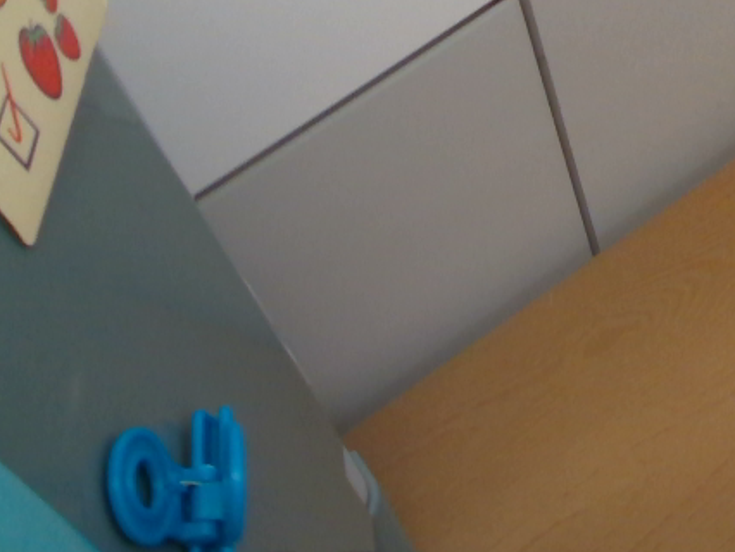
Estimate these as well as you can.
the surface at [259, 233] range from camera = 0.553 m
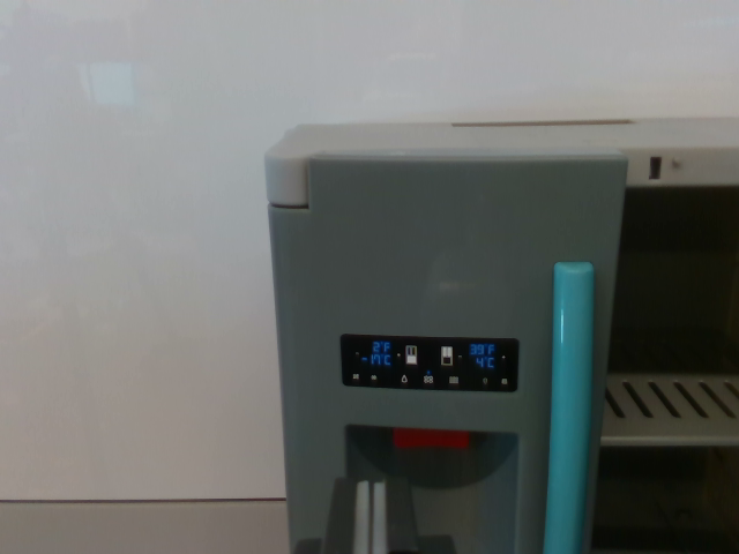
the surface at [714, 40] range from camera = 0.507 m
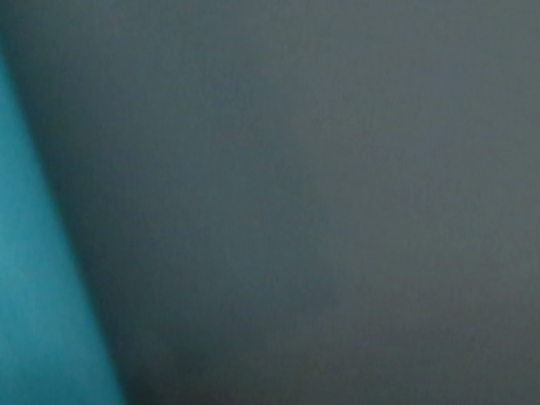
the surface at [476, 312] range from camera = 0.291 m
